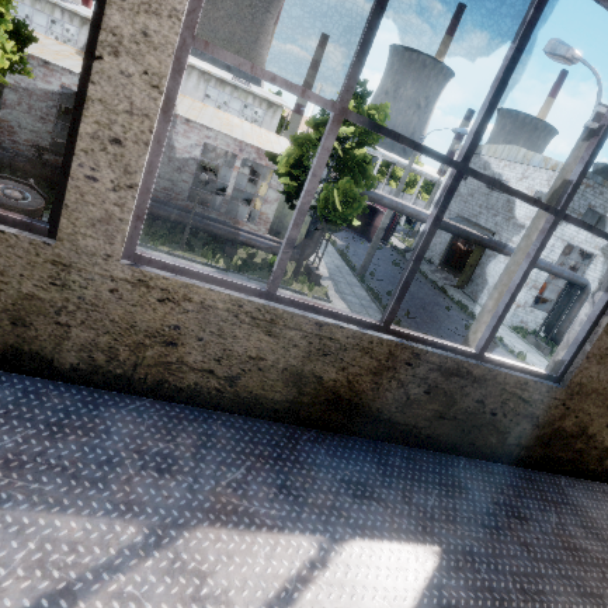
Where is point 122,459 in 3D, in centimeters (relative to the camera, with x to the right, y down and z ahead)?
(-102, 89, 267)

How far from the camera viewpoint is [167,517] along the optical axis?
242 cm

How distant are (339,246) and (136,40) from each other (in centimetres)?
3204

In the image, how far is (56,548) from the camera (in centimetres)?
210

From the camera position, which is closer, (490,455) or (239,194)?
(490,455)

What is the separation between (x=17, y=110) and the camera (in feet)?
68.8

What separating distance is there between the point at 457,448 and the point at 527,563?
1071 mm

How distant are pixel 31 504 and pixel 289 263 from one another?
22.7 m

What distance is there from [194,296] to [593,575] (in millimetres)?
3499

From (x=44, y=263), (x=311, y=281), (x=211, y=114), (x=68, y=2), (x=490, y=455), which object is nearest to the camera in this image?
(x=44, y=263)

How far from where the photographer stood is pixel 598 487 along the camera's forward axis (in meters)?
4.39

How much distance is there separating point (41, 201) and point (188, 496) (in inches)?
432

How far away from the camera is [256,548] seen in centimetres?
243

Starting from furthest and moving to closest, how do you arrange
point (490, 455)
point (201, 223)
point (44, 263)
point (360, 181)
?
point (201, 223)
point (360, 181)
point (490, 455)
point (44, 263)

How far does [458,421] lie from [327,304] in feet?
56.0

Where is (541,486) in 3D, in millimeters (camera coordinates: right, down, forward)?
(2219, 1699, 4015)

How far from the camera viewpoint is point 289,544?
2520 mm

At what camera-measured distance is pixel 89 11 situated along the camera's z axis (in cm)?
4150

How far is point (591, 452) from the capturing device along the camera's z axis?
14.1 ft

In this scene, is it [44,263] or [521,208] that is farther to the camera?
[521,208]

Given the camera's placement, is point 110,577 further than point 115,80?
No

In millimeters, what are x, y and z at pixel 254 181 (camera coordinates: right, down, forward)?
(-3599, -9323, 34639)

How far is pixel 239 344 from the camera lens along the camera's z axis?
10.4 feet
